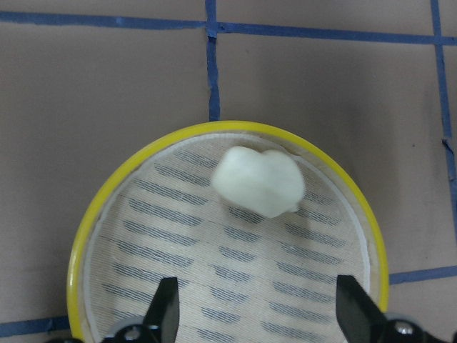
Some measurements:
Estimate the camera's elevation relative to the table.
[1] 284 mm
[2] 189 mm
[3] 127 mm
1

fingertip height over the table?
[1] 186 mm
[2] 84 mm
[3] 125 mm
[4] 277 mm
3

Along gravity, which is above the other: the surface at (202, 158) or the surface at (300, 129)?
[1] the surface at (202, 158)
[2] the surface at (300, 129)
1

